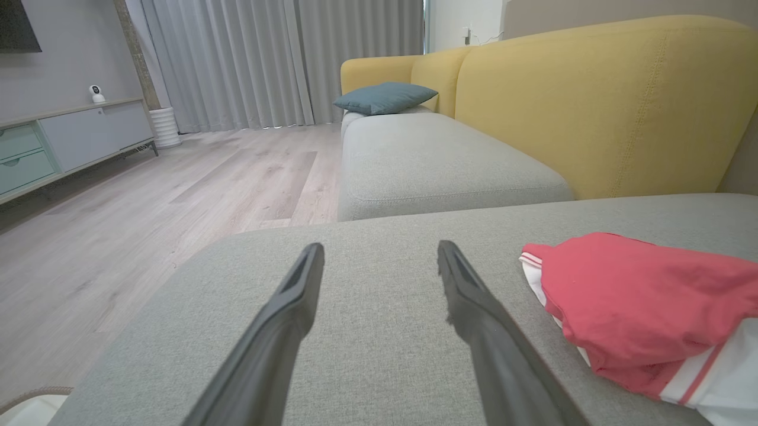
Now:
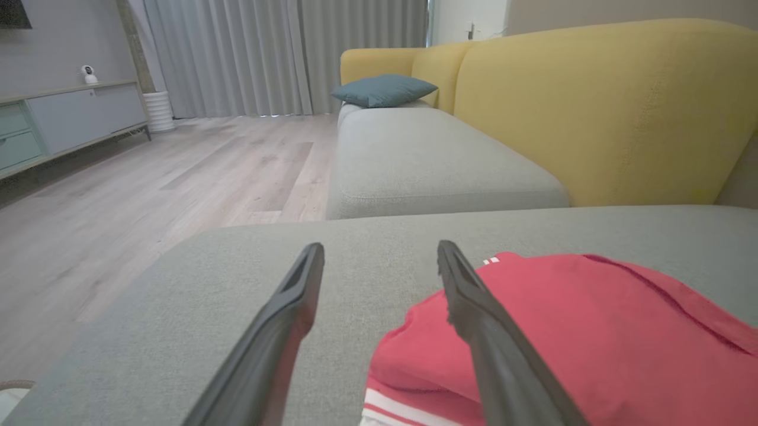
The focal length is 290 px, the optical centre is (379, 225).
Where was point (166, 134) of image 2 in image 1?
[172, 149]
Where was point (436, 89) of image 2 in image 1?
[436, 94]
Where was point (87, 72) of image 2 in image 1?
[95, 91]
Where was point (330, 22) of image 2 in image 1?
[328, 33]
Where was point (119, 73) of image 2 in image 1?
[125, 92]
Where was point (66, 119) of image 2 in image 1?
[76, 137]
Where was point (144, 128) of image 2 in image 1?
[151, 144]
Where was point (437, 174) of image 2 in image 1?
[444, 175]
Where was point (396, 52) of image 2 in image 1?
[395, 60]
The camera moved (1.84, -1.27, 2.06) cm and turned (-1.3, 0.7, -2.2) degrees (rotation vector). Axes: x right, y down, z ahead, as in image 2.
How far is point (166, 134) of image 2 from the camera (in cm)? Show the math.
Match in image 1: (172, 149)
Lens distortion: small
With the camera's turn undone = (172, 149) rotated by (1.3, -0.7, 2.2) degrees = (168, 133)
Parallax in x = 168 − 166 = 2 px, too small to triangulate
Depth ≈ 269.2 cm
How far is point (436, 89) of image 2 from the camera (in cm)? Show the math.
Match in image 1: (436, 94)
Lens distortion: small
With the camera's turn undone = (436, 94) rotated by (1.3, -0.7, 2.2) degrees = (438, 89)
Parallax in x = 438 − 436 = 2 px, too small to triangulate
Depth ≈ 171.5 cm
